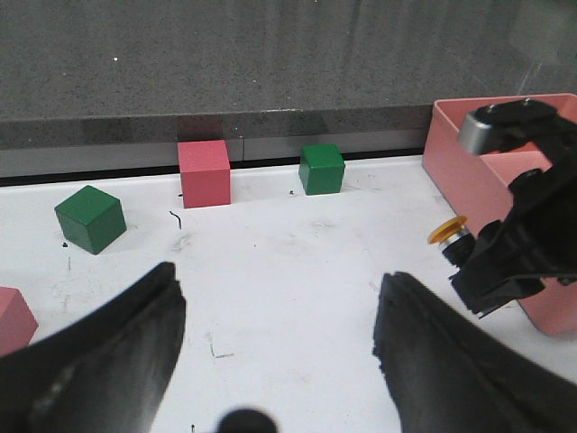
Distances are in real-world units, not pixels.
What is the direct line distance between the spot at pixel (435, 142) and the spot at pixel (400, 177)?
Answer: 6.9 centimeters or so.
Of the spot at pixel (474, 92) and the spot at pixel (57, 97), which one is farther from the camera?
Answer: The spot at pixel (474, 92), I'd say.
Which is the more distant of the spot at pixel (533, 378) and the spot at pixel (400, 177)?
Answer: The farther one is the spot at pixel (400, 177).
Could you work out the distance between the spot at pixel (533, 378) and the spot at pixel (228, 97)?
Answer: Just about 55.1 centimeters.
how far past the spot at pixel (262, 365) is the spot at pixel (435, 142), depth-wise
Answer: Depth difference is 19.7 centimeters.
